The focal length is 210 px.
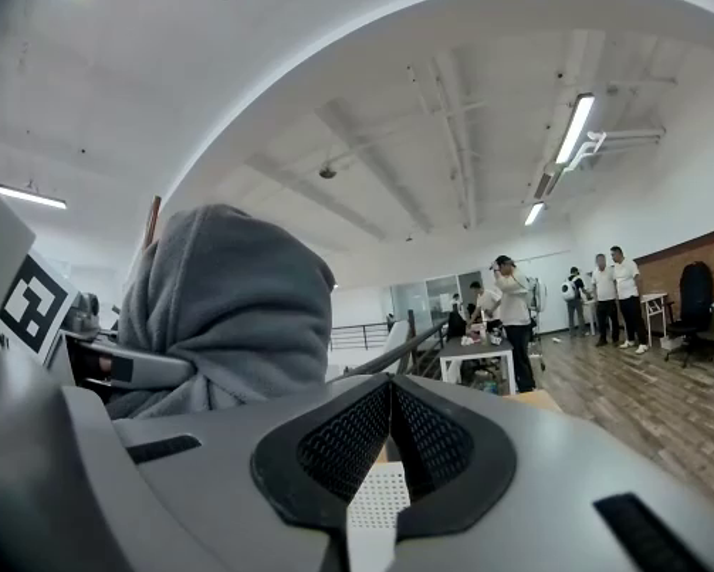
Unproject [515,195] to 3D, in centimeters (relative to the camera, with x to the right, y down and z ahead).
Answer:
(352.7, -203.2, 374.5)

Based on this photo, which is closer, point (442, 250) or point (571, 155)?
point (571, 155)

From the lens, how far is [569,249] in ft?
12.402

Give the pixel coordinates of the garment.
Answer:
[226, 301]

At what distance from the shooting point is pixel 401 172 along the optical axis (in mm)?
3265

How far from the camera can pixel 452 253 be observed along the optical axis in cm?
536.6

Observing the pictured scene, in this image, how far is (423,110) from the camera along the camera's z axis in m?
1.865

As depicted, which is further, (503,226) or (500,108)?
(503,226)

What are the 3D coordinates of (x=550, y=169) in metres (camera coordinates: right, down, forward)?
(2.624, -1.602, 1.983)

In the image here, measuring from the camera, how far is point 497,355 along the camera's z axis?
1.799m

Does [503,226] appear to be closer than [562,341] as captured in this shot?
No

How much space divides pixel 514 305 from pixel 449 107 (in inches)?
93.71

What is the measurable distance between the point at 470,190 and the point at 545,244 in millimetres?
2850

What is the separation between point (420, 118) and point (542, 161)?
238.8 cm

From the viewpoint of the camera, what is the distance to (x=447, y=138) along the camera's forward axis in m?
2.291

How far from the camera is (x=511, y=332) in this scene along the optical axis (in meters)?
1.960

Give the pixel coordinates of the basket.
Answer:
[374, 500]

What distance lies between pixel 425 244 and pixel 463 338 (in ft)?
12.276

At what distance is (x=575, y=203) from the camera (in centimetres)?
330.0
